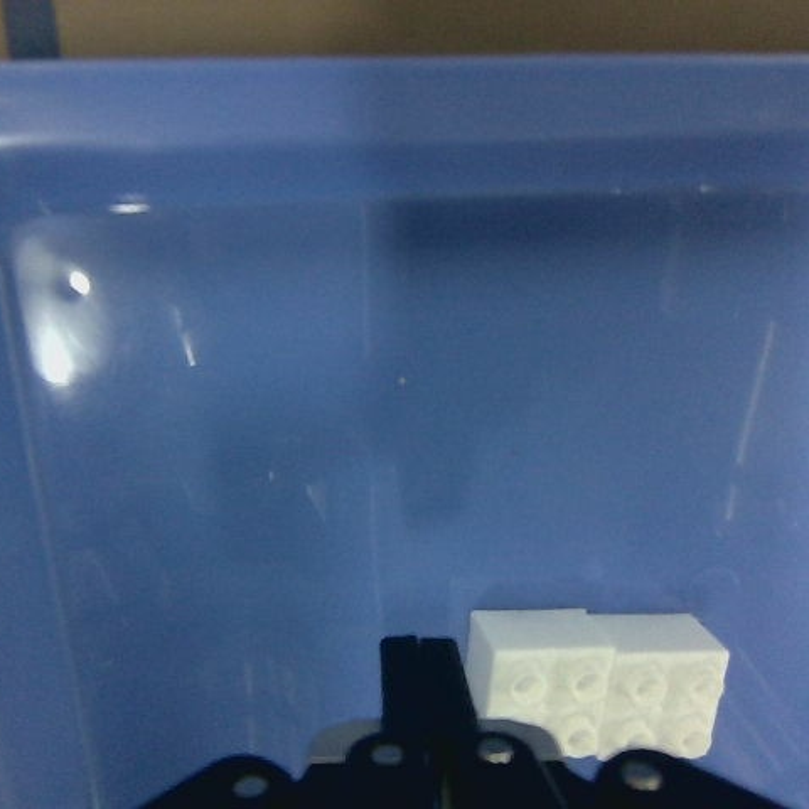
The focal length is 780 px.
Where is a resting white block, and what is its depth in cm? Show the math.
Location: (616, 683)
Edge pixels: (592, 753), (598, 615)
Apparent size = √((598 − 592)² + (753 − 615)²) = 138 px
Real size ≈ 3.5 cm
Depth = focal length × real size ÷ apparent size = 780 × 3.5 ÷ 138 = 19.8 cm
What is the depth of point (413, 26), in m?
0.17
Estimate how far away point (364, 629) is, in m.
0.21
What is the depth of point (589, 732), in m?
0.20
